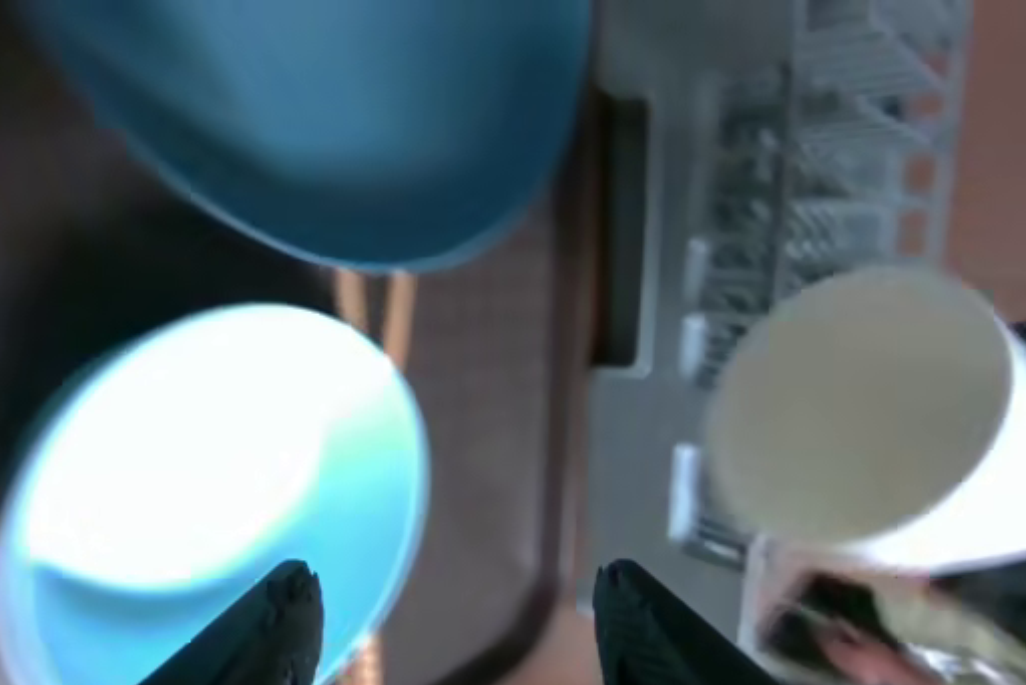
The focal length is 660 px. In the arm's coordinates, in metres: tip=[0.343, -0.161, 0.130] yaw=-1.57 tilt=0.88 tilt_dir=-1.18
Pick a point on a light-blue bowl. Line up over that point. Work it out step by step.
Light-blue bowl: at (258, 388)
Spot straight below the gripper: (97, 428)
Error right in the picture ≈ 0.049 m
Error up in the picture ≈ 0.005 m
Picture right, in the arm's axes = (cos(yaw), sin(yaw)) = (cos(-1.57), sin(-1.57)) = (0.001, -1.000)
Picture up, in the arm's axes = (-sin(yaw), cos(yaw)) = (1.000, 0.001)
Move = error right × picture right + error up × picture up = 0.049 × (0.001, -1.000) + 0.005 × (1.000, 0.001) = (0.005, -0.049) m
Target = tip + move = (0.343, -0.161) + (0.005, -0.049) = (0.348, -0.210) m
Distance to move = √(0.005² + (-0.049)²) = 0.049 m
Already lined up (within 0.02 m)? 0.049 ≥ 0.02, so no
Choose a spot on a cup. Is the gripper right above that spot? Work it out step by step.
Cup: at (900, 430)
Spot straight below the gripper: (97, 428)
Error right in the picture ≈ 0.112 m
Error up in the picture ≈ 0.010 m
Picture right, in the arm's axes = (cos(yaw), sin(yaw)) = (cos(-1.57), sin(-1.57)) = (0.001, -1.000)
Picture up, in the arm's axes = (-sin(yaw), cos(yaw)) = (1.000, 0.001)
Move = error right × picture right + error up × picture up = 0.112 × (0.001, -1.000) + 0.010 × (1.000, 0.001) = (0.010, -0.112) m
Target = tip + move = (0.343, -0.161) + (0.010, -0.112) = (0.353, -0.273) m
Distance to move = √(0.010² + (-0.112)²) = 0.112 m
Lined up (within 0.02 m)? 0.112 ≥ 0.02, so no
